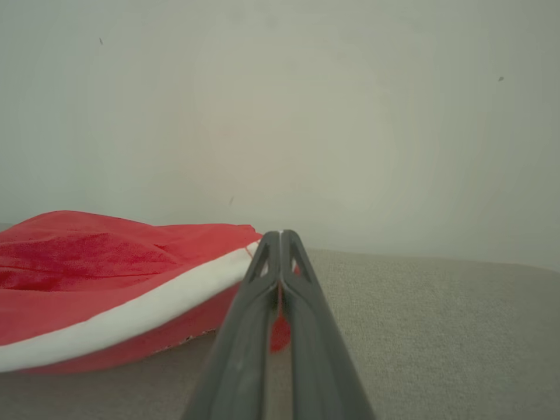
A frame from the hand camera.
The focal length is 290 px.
<question>Depth-wise, which is further back, the point at (18, 79) or the pale wall at (325, 116)?
[a] the pale wall at (325, 116)
[b] the point at (18, 79)</question>
<answer>[b] the point at (18, 79)</answer>
<question>Depth-wise, which is further back, the point at (441, 84) or the point at (322, 218)?
[a] the point at (441, 84)
[b] the point at (322, 218)</question>
<answer>[b] the point at (322, 218)</answer>
<question>Depth-wise, which is further back, the point at (499, 86) or the point at (116, 54)?
[a] the point at (499, 86)
[b] the point at (116, 54)</question>
<answer>[b] the point at (116, 54)</answer>
<question>Depth-wise, which is further back, the point at (308, 225) or the point at (446, 314)?
[a] the point at (446, 314)
[b] the point at (308, 225)</question>
<answer>[b] the point at (308, 225)</answer>
<question>Work out how far the pale wall at (325, 116) is from the point at (18, 79).
[a] 0.888 meters
[b] 0.564 meters
[c] 0.227 meters
[d] 0.358 meters</question>
<answer>[b] 0.564 meters</answer>
<question>Tell me how far it is between the point at (322, 218) and the point at (499, 86).
[a] 0.320 meters
[b] 0.180 meters
[c] 0.570 meters</question>
<answer>[a] 0.320 meters</answer>
